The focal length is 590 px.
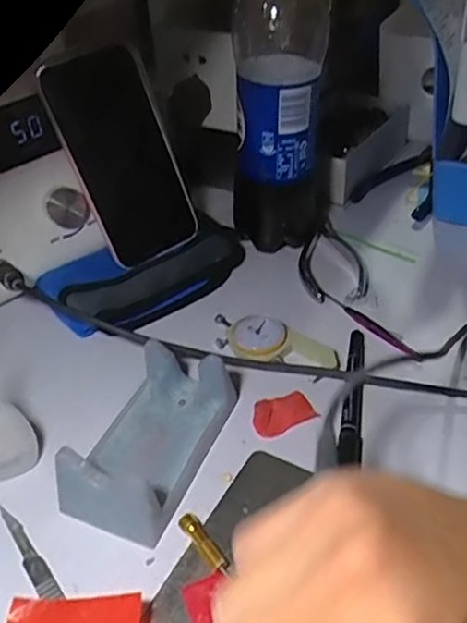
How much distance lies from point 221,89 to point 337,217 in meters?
0.16

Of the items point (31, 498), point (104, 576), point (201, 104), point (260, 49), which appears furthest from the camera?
point (201, 104)

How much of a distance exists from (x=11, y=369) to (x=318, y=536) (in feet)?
0.99

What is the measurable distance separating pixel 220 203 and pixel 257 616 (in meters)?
0.48

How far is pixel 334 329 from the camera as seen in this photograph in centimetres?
42.2

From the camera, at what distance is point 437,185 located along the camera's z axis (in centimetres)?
51.1

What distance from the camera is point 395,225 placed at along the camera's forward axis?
0.53m

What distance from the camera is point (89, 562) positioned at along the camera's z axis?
301 mm

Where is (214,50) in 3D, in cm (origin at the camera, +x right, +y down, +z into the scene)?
(-1.7, -22.9, 50.7)

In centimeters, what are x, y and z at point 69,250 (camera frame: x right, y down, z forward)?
(-12.8, -4.8, 46.4)

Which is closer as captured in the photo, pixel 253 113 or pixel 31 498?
pixel 31 498

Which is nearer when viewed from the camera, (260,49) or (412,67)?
(260,49)

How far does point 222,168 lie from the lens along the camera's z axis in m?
0.58

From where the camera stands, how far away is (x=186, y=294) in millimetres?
455

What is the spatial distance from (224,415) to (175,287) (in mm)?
132

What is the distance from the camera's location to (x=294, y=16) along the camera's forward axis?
15.79 inches

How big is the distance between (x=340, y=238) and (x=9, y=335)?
283 mm

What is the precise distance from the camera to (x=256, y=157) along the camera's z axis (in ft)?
1.47

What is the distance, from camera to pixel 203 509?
317 millimetres

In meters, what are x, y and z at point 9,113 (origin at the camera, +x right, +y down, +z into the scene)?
(-0.160, -0.142, 0.420)

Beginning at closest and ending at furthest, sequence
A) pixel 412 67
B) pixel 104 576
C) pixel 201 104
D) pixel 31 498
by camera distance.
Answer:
1. pixel 104 576
2. pixel 31 498
3. pixel 201 104
4. pixel 412 67

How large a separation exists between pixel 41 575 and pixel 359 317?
260 millimetres

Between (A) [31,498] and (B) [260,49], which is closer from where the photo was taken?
(A) [31,498]
